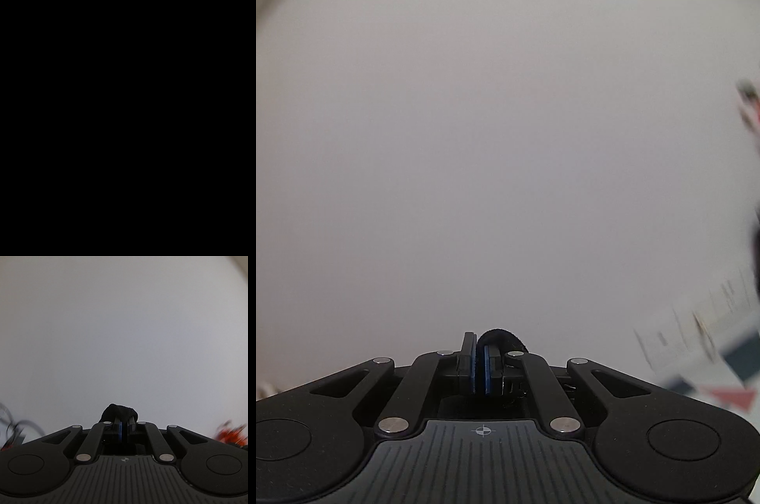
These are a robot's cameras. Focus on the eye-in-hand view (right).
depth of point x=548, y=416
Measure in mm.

Roughly 59 millimetres.

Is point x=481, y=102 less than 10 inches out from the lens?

no

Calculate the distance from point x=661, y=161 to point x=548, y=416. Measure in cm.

Looks like 48.8 centimetres.

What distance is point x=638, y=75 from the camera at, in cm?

40.4 centimetres or so.

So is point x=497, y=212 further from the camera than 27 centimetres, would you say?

yes

